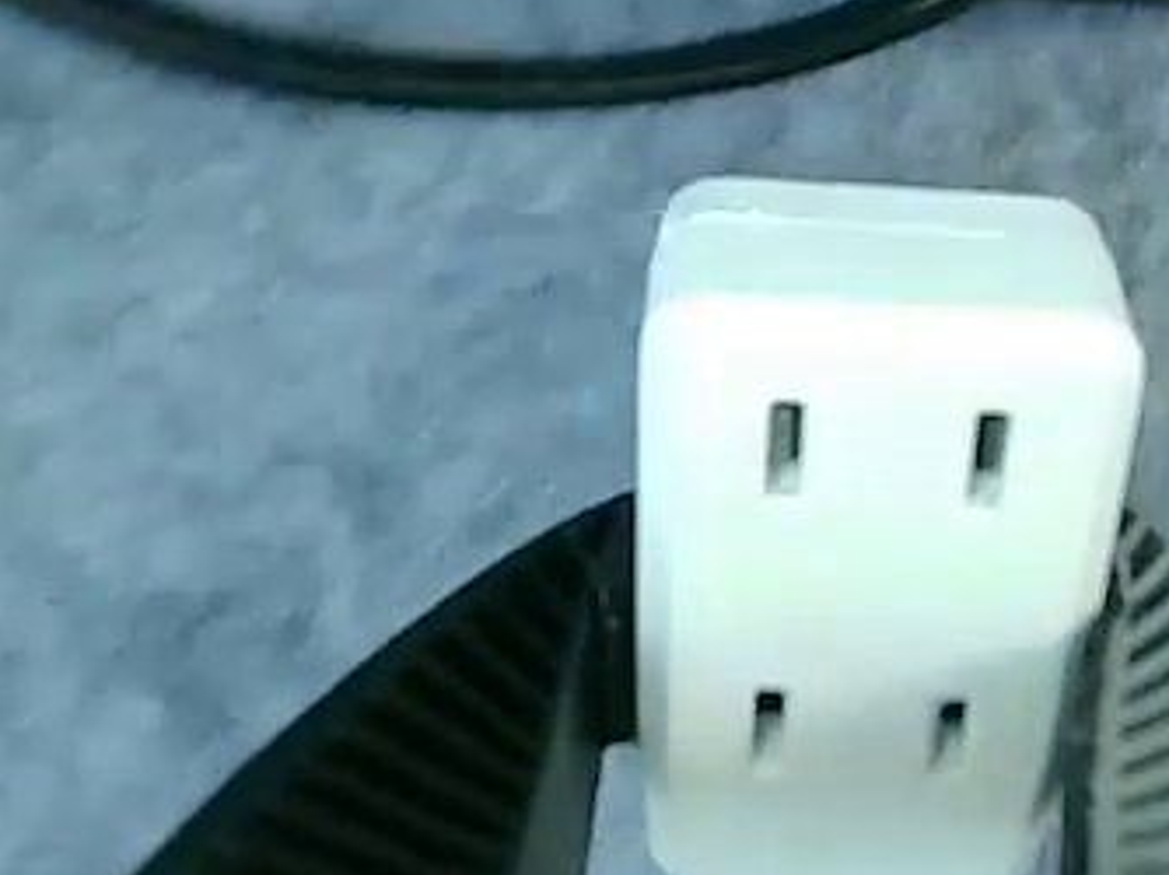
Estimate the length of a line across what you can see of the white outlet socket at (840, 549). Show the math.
True size ~ 3.2 cm
Edge pixels: (637, 541), (1109, 560)
Apparent size = sqrt((1109 - 637)**2 + (560 - 541)**2) = 472 px
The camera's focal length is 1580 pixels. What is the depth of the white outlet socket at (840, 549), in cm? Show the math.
Depth = focal length * true size / apparent size = 1580 * 3.2 / 472 = 10.7 cm
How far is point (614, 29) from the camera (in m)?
0.12
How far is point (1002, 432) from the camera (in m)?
0.10
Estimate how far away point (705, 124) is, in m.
0.12
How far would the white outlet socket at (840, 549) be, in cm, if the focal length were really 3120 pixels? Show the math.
Depth = focal length * true size / apparent size = 3120 * 3.2 / 472 = 21.2 cm
